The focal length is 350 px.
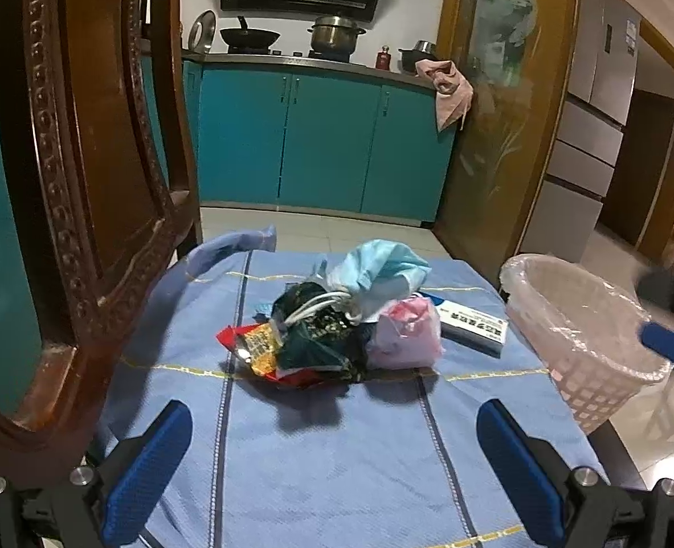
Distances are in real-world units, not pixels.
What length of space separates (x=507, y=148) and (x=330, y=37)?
3.339 ft

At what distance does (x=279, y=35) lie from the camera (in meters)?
1.51

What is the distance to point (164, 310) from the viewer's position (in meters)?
0.33

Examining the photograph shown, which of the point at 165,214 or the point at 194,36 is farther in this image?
the point at 194,36

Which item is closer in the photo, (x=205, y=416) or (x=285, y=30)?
(x=205, y=416)

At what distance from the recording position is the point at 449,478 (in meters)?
0.21

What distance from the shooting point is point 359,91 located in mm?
1480

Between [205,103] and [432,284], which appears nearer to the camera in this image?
[432,284]

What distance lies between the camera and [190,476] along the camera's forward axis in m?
0.19

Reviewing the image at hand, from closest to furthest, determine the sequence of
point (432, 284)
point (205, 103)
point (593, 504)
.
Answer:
point (593, 504) < point (432, 284) < point (205, 103)

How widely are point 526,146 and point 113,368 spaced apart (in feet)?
4.36

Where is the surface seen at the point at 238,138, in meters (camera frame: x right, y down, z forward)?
(-0.463, -0.652, 1.539)

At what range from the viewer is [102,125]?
0.19 meters

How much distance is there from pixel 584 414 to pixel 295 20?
7.052ft

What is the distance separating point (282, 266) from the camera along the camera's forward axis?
1.443 ft

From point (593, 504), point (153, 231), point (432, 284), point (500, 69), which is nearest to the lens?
point (593, 504)

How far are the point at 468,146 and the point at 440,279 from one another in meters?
1.34

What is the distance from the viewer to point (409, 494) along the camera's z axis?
0.653 feet

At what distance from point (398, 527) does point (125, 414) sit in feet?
0.68

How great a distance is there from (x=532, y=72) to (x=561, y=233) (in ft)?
3.59

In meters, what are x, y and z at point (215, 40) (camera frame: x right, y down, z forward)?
(-0.692, -1.387, 1.626)

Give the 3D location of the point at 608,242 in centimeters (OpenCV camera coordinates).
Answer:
(272.8, -38.4, 274.7)

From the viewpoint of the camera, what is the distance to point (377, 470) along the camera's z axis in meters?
0.21
